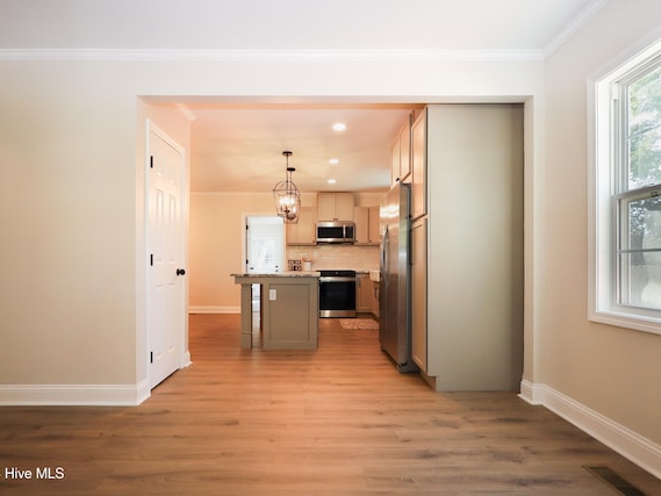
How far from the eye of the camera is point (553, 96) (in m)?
2.69

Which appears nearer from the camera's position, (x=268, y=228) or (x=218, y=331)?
(x=218, y=331)

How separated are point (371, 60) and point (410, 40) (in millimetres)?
313

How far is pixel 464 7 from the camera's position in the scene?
89.4 inches

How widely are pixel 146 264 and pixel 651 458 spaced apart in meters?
3.27

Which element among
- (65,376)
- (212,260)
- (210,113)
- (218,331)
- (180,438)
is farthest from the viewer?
(212,260)

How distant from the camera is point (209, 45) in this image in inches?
107

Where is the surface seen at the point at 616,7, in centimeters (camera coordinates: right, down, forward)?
(157, -132, 211)

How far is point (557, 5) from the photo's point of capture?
226 cm

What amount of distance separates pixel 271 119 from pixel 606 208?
9.82ft

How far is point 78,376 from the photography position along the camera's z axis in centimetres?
275

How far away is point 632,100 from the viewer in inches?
84.4

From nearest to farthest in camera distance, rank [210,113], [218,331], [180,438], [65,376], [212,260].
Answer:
[180,438] < [65,376] < [210,113] < [218,331] < [212,260]

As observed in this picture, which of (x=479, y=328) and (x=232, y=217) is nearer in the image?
(x=479, y=328)

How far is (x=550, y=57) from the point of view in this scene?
2.73 meters

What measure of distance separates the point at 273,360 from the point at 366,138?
2761 mm

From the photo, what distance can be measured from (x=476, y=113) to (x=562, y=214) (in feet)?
3.42

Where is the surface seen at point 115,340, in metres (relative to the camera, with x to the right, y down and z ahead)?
(-1.56, 0.67, 2.76)

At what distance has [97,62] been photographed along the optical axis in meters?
2.78

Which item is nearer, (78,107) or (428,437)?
(428,437)

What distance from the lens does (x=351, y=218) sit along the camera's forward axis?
7731mm

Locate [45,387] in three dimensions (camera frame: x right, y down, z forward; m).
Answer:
(-2.04, 1.00, 2.74)

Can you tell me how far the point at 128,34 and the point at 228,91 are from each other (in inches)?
28.0
